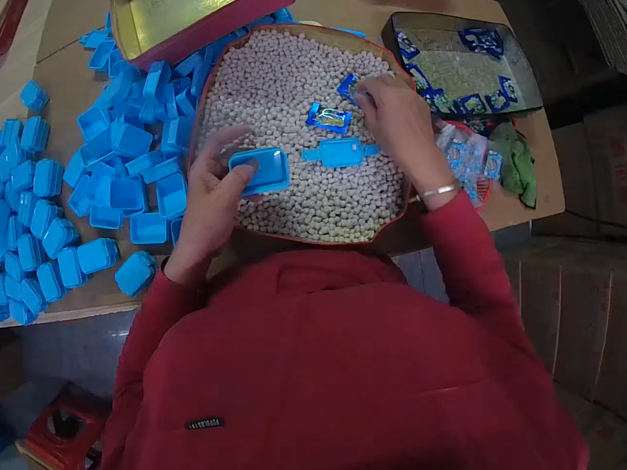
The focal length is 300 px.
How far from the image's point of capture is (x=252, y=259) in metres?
0.406

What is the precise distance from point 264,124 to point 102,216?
0.934 ft

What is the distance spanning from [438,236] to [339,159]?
0.166 metres

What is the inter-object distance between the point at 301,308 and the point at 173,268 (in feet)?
0.465

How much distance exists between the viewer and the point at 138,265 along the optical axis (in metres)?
0.348

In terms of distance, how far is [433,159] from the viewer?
0.303 m

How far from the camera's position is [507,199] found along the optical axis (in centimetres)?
44.6

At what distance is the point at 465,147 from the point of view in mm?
395

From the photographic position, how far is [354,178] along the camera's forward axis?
39.5 centimetres

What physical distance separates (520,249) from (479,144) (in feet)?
3.046

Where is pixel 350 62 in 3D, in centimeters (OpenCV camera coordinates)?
(5.7, -26.1, 39.5)

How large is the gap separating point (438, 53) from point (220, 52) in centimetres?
36.6

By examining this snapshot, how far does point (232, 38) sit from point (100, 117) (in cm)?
22.8

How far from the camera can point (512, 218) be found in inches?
17.82

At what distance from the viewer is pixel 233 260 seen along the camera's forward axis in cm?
40.5

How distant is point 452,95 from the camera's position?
1.398 ft

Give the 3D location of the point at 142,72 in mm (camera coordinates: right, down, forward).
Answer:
(-239, -229, 322)

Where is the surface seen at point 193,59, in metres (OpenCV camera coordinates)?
(-0.163, -0.241, 0.333)
